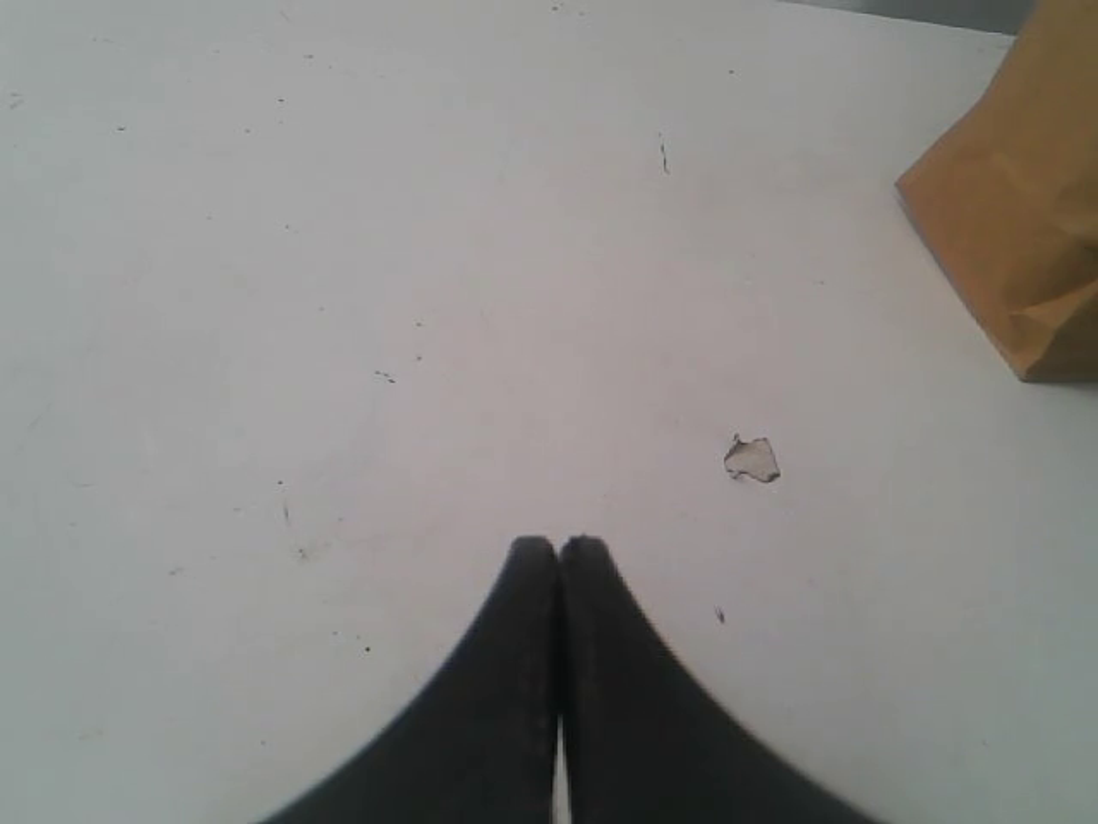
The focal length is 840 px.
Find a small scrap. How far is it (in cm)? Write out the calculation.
Position in the image: (748, 459)
Edge pixels: (726, 456), (776, 462)
Size in the image = √((776 − 726)² + (462 − 456)²) = 50 px
Real size ≈ 1.9 cm
Depth = focal length × real size ÷ size in the image = 840 × 1.9 ÷ 50 = 31.9 cm
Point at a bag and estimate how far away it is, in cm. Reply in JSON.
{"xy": [1001, 198], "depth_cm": 36.5}
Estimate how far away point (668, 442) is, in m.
0.32
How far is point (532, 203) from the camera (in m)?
0.42
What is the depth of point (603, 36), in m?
0.57
